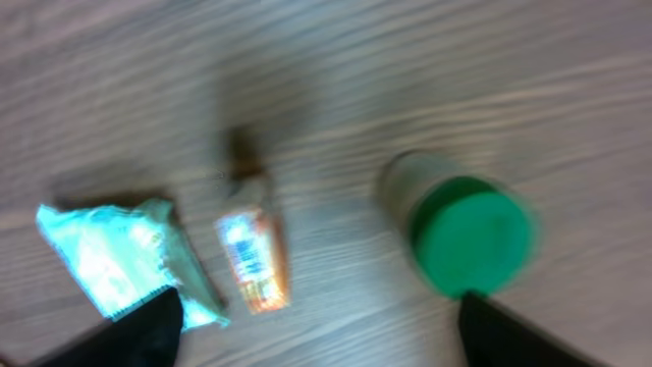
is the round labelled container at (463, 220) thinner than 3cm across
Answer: no
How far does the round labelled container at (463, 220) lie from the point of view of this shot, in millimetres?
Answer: 166mm
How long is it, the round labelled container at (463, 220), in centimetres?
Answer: 10.6cm
